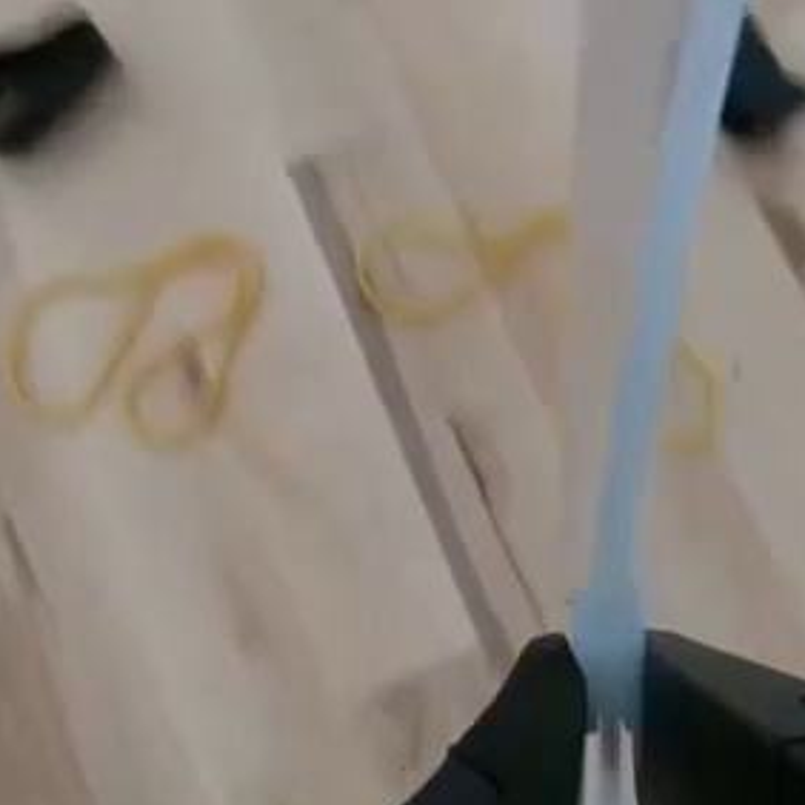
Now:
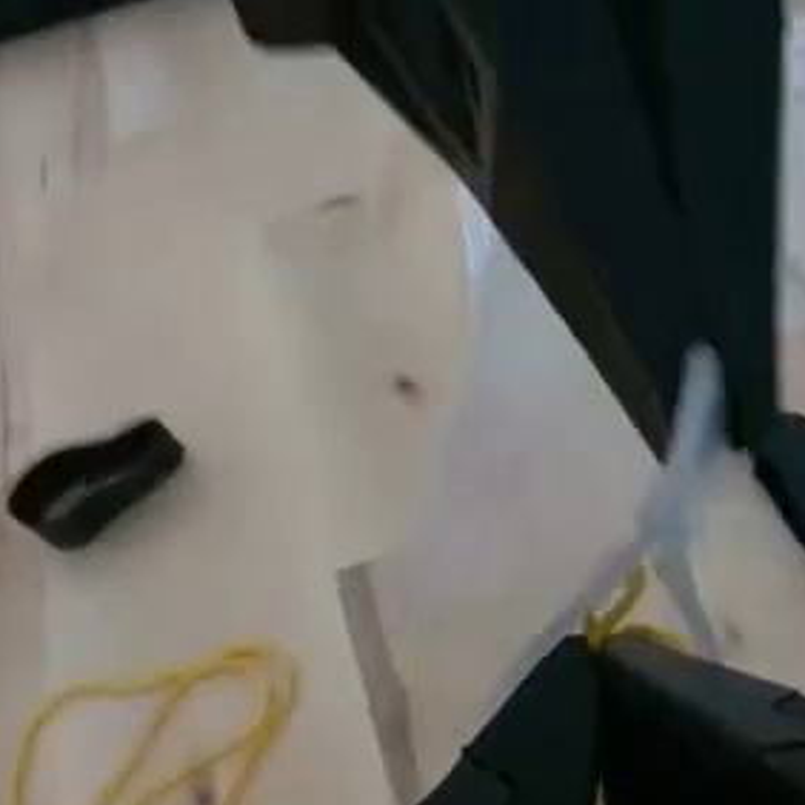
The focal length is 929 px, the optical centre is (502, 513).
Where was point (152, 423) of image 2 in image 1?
[82, 23]
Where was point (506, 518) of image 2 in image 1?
[445, 104]
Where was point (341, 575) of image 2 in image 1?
[292, 168]
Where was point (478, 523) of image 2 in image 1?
[418, 111]
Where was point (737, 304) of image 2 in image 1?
moved
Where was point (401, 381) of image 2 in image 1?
out of view
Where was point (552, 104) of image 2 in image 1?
moved
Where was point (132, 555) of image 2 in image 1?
[81, 158]
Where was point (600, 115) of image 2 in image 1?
moved
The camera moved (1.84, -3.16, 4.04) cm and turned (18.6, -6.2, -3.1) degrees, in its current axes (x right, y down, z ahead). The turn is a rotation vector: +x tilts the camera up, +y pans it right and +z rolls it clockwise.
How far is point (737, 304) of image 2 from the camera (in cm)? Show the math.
Match in image 1: it moved, so can't triangulate
Depth ≈ 8.5 cm
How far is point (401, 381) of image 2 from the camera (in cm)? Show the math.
Match in image 1: out of view, so can't triangulate
Depth ≈ 31.4 cm
